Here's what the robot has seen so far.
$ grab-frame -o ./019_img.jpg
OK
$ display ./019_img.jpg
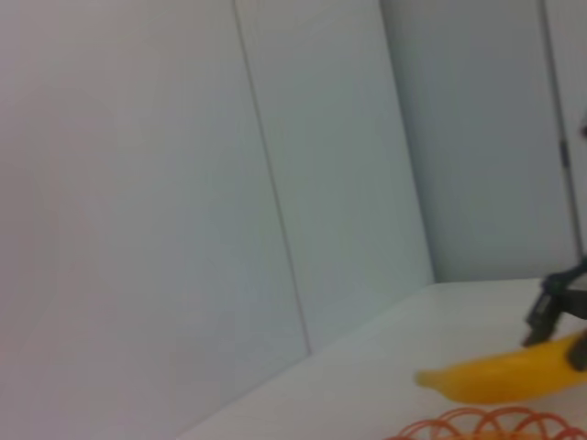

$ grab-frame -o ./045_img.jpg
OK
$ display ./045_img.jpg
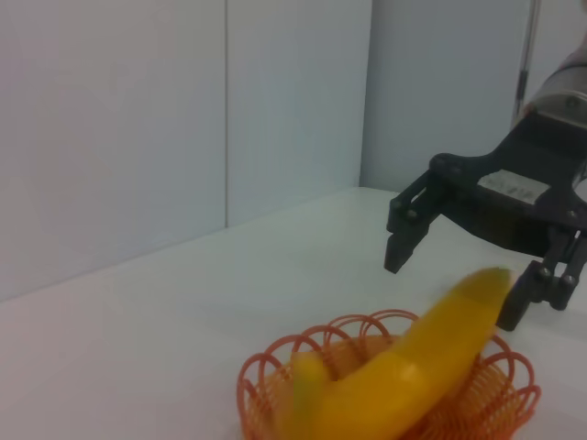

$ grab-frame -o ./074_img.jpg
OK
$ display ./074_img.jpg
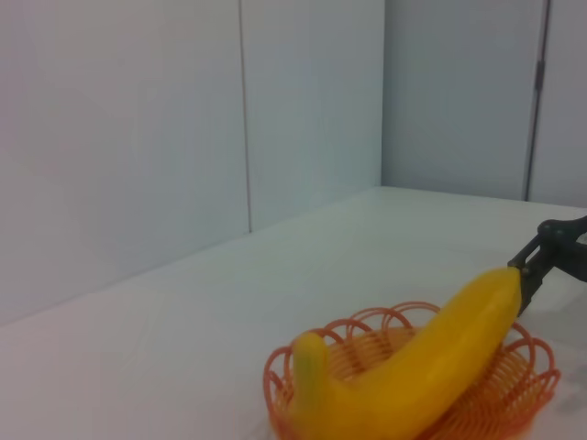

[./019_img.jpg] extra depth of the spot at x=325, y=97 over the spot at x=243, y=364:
15.4 centimetres
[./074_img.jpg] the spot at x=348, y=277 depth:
57.6 centimetres
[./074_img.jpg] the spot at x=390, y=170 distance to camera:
101.9 centimetres
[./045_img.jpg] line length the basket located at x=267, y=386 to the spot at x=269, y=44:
50.3 centimetres
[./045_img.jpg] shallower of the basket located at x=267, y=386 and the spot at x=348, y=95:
the basket located at x=267, y=386
